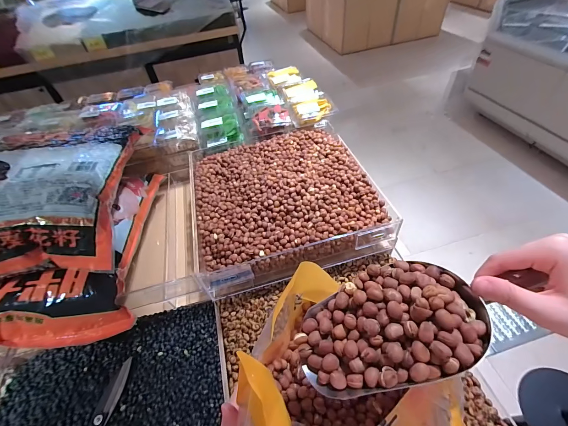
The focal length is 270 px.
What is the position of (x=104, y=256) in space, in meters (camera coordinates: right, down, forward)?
(-0.292, 0.071, 0.442)

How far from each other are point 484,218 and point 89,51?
10.303 feet

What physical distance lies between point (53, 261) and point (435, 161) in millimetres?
2420

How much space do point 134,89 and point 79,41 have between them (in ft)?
4.468

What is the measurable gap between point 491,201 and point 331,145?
175.6 cm

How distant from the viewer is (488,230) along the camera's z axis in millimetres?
1808

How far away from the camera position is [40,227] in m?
0.379

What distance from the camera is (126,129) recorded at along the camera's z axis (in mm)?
606

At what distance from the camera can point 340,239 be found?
52.1cm

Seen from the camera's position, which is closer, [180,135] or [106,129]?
[106,129]

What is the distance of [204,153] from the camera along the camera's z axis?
2.604 ft

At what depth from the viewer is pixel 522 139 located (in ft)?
7.086

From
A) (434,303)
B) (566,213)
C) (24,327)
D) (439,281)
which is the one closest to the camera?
(434,303)

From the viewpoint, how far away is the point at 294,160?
66.7 centimetres

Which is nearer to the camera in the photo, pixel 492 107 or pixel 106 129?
pixel 106 129

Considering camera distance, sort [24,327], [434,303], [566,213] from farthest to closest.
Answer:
[566,213] → [24,327] → [434,303]

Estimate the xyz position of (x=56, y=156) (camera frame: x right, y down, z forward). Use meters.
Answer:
(-0.417, -0.103, 0.496)

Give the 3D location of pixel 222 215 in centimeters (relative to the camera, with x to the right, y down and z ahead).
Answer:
(-13.1, 0.4, 57.7)

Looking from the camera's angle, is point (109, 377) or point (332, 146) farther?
point (332, 146)

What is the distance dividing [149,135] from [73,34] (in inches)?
78.71

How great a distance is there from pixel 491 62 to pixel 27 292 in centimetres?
296.6

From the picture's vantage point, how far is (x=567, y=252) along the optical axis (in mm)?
201

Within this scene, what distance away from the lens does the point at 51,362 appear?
1.680 ft
